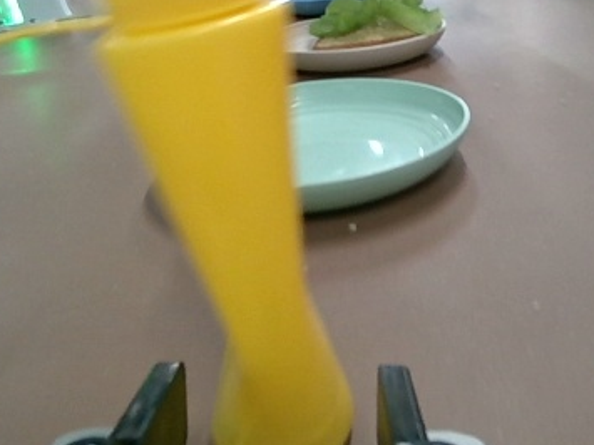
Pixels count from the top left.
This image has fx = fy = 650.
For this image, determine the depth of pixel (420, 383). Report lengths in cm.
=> Around 22.5 centimeters
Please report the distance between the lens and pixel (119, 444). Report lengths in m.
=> Around 0.126 meters
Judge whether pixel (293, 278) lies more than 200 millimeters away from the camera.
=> Nope
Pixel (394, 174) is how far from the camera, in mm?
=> Around 325 millimeters
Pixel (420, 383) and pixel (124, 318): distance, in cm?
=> Around 13.1 centimeters
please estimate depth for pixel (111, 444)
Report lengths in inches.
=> Around 4.9 inches
